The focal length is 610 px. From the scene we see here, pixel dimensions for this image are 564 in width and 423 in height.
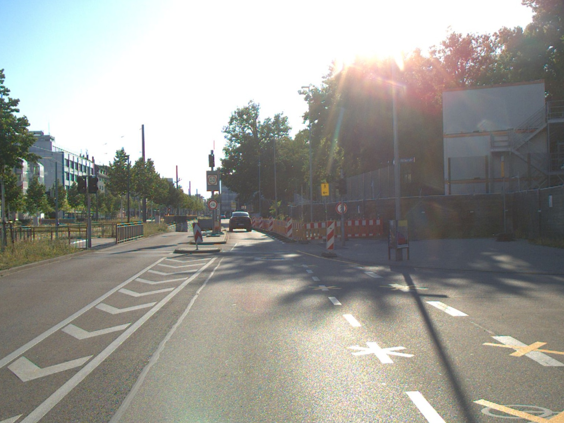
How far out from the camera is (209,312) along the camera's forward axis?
9683 millimetres

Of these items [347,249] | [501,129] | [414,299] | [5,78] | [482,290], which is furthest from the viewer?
[501,129]

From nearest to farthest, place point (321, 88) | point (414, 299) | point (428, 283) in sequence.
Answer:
point (414, 299), point (428, 283), point (321, 88)

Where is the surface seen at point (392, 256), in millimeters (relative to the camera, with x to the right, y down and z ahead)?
(3928, 1511, 21684)

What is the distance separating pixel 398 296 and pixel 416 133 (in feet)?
136

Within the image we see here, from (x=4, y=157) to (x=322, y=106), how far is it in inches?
1531

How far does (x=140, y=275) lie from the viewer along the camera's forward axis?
1539cm

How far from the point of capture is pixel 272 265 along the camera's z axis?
18.8m

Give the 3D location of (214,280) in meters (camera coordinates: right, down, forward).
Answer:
(-1.57, 1.53, 14.30)

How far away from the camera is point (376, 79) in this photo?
188 ft

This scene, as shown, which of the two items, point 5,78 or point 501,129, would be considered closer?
point 5,78

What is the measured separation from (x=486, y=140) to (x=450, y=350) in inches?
1329

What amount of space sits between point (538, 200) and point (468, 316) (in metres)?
18.3

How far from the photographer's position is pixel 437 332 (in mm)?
7736

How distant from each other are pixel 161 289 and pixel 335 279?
4.15m

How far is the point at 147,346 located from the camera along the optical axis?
715 cm

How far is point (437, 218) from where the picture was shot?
106ft

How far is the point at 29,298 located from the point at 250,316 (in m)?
4.73

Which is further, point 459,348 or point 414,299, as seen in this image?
point 414,299

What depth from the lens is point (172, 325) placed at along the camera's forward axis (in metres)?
8.50

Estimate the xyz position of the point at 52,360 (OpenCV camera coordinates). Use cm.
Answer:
(-244, 151, 657)

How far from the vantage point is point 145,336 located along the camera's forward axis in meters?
7.68
